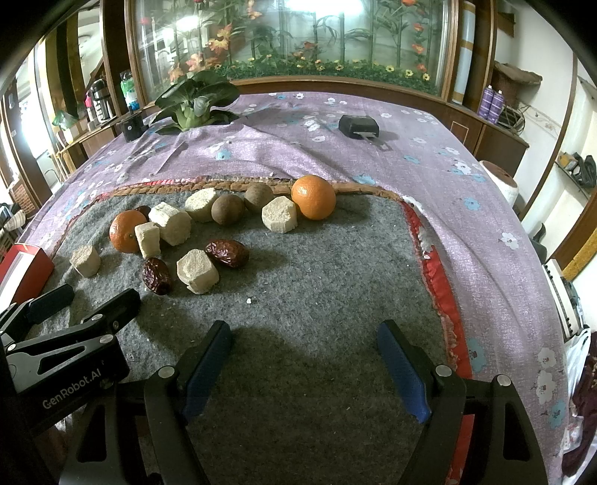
Hey, which is nearer the camera, the spot at (x=313, y=313) or the leafy plant at pixel (x=194, y=103)? the spot at (x=313, y=313)
Hey, which is nearer the camera, the black box at pixel (x=133, y=127) or the purple flowered cloth at pixel (x=373, y=157)? the purple flowered cloth
Hey, which is nearer the camera, the spot at (x=483, y=182) or the spot at (x=399, y=144)? the spot at (x=483, y=182)
Hey, which is nearer the camera, the spot at (x=116, y=223) or the spot at (x=367, y=100)? the spot at (x=116, y=223)
